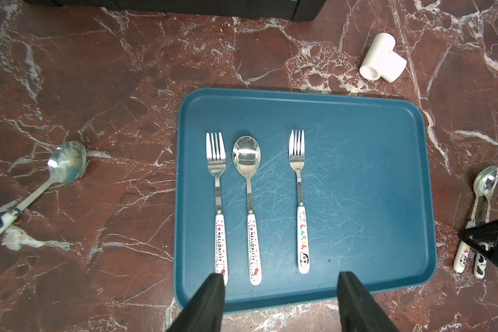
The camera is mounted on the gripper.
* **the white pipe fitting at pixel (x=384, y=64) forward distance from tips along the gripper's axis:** 30.4 cm.
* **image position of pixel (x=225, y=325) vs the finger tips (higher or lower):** Lower.
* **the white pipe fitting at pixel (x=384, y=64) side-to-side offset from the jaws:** Right 16.0 cm.
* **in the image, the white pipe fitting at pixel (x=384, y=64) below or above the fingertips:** Above.
